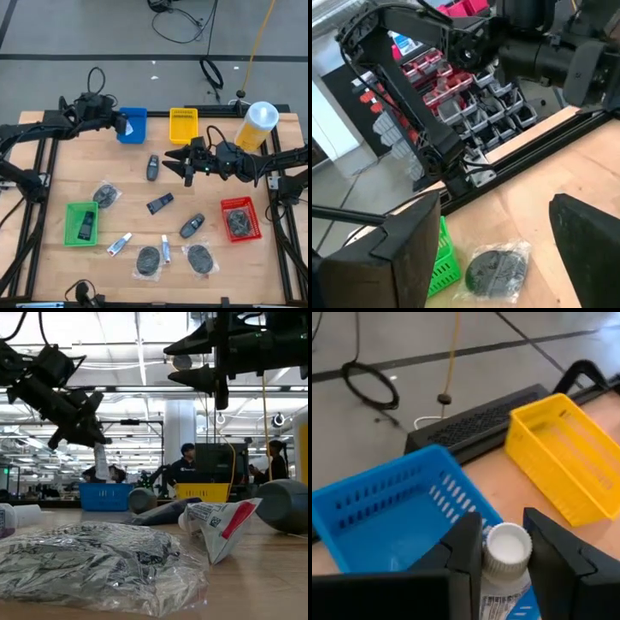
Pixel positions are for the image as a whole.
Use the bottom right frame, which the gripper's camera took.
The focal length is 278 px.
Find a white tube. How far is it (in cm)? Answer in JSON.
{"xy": [506, 564], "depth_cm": 8.9}
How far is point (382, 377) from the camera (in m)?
1.278
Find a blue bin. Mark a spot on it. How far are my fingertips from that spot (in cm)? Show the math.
Where the fingertips would meet: pixel (503, 517), depth ≈ 11.0 cm
Blue bin: pixel (386, 513), depth ≈ 24.3 cm
Ahead = object depth - fingertip depth = 24.3 - 11.0 = 13.3 cm
Right of the fingertips ≈ -9.0 cm
Down from the fingertips ≈ 2.0 cm
Total distance = sqrt(ahead^2 + right^2 + down^2) = sqrt(13.3^2 + (-9.0)^2 + 2.0^2) = 16.2 cm
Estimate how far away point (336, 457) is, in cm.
119.9
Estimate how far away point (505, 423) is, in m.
0.351
